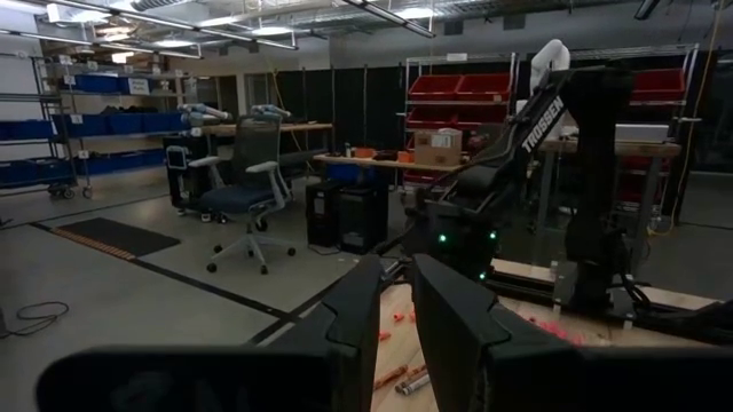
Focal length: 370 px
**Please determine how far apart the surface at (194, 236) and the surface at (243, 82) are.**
Straight line: 3.225m.

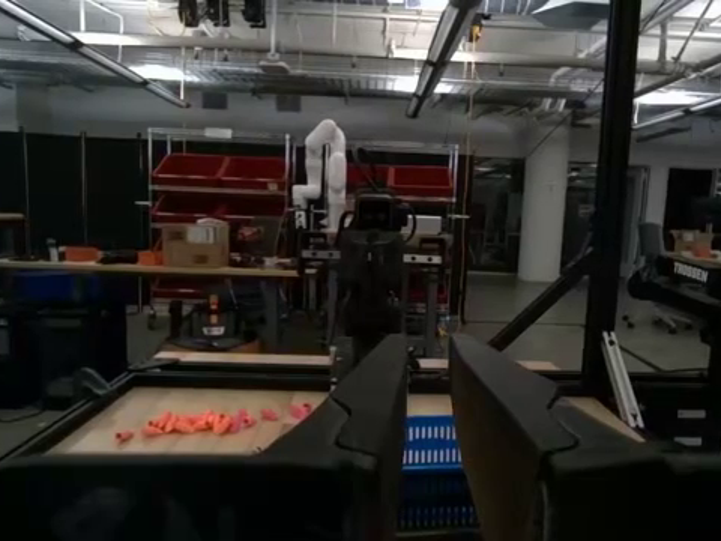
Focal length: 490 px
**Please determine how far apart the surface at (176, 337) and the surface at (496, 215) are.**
Straight line: 3.484m.

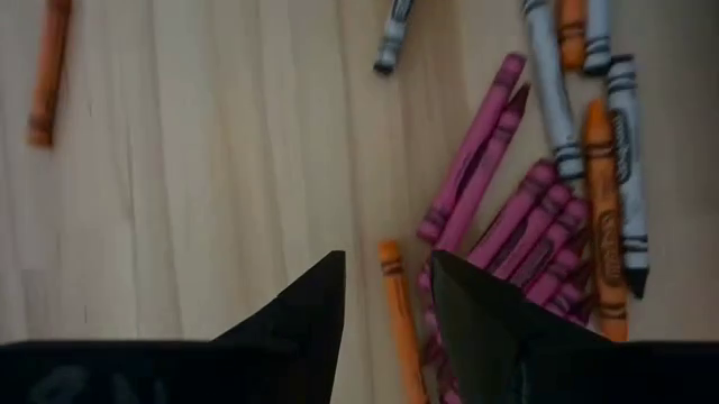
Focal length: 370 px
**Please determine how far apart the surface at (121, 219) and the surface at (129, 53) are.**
Straight line: 0.083m.

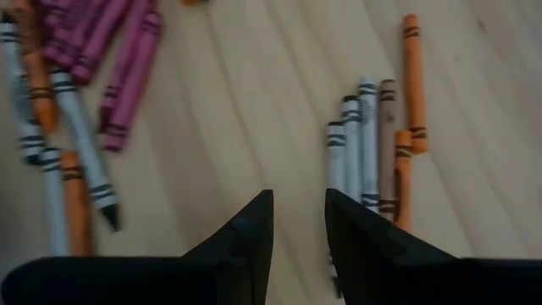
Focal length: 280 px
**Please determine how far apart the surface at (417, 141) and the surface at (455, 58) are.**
Straight line: 0.061m.

